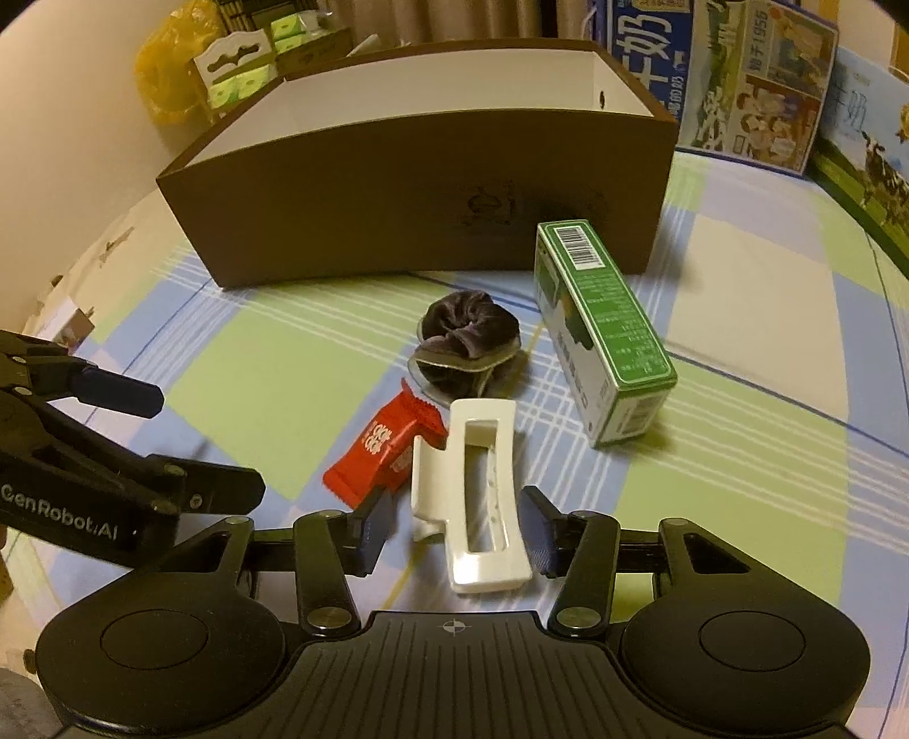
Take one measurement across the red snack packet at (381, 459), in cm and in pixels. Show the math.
Physical size: about 6.4 cm
Opposite edges: (345, 504), (429, 403)
Size in the image = sqrt((429 - 345)^2 + (504 - 403)^2) = 131 px
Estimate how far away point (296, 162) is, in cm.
21.6
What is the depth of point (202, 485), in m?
0.12
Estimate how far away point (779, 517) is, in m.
0.17
